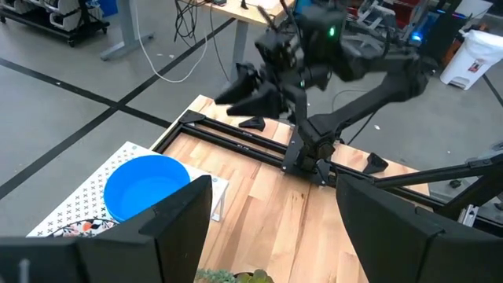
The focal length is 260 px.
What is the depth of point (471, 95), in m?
3.271
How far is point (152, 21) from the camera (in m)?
3.263
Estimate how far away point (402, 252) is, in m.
0.068
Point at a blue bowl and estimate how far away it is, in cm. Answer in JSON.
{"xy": [151, 176], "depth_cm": 43.1}
